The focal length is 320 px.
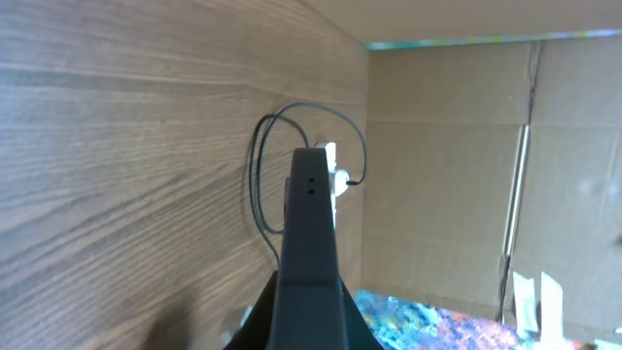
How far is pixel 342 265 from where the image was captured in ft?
2.98

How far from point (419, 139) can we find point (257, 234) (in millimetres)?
654

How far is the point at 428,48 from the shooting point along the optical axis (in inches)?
35.32

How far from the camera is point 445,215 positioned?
96.2 centimetres

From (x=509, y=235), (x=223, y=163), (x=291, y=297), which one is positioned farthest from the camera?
(x=509, y=235)

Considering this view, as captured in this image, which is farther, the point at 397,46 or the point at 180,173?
the point at 397,46

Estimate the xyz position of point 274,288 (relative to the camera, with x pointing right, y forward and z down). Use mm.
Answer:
(-9, 79, 28)

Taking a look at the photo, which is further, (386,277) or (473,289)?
(386,277)

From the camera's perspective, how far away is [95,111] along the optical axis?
25.0cm

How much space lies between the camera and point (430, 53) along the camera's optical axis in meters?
0.90

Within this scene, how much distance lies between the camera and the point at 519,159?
0.85 metres

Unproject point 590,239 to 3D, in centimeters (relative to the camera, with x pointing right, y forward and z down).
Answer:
(73.2, 82.1, 16.9)

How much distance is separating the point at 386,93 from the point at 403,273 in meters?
0.59

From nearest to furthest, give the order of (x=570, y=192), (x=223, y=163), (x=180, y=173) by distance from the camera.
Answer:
(x=180, y=173) → (x=223, y=163) → (x=570, y=192)

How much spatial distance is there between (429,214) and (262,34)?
75.7 centimetres

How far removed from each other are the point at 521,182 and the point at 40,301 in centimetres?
100.3

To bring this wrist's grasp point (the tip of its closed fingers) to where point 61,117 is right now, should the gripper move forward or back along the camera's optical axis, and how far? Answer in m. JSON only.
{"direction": "forward", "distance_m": 0.133}

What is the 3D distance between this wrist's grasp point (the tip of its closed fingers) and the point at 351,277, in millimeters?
955

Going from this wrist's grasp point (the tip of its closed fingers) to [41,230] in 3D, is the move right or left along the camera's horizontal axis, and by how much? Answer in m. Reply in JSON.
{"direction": "left", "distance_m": 0.192}

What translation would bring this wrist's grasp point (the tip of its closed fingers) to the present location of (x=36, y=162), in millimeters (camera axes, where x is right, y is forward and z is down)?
(-190, 121, -42)

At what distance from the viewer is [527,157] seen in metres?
0.85

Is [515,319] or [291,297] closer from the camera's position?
[291,297]

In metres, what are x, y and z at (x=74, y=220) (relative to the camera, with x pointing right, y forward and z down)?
(-0.183, 0.241, 0.035)

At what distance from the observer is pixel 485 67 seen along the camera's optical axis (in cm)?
84.9

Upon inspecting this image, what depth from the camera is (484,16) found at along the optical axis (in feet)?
2.10

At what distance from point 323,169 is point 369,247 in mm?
1019

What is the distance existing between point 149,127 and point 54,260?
13.0cm
